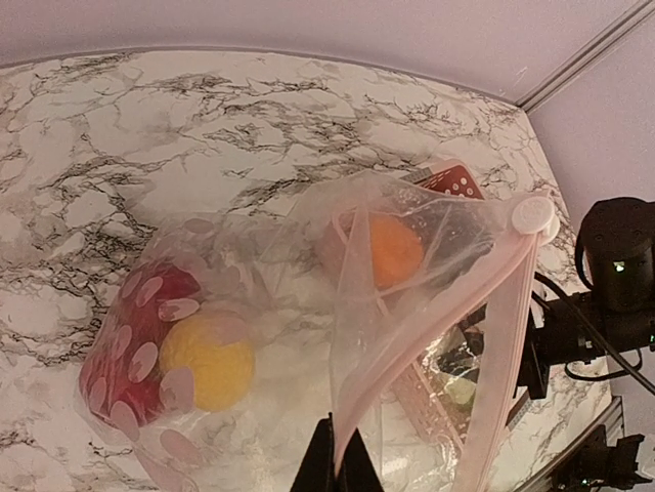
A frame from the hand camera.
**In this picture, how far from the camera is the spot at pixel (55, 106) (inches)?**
12.1

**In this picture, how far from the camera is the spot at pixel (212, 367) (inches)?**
9.3

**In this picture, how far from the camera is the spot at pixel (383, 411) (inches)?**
13.4

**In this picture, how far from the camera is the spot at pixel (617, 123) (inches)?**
20.5

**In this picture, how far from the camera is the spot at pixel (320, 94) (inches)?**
18.0

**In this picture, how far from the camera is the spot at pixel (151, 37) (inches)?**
15.1

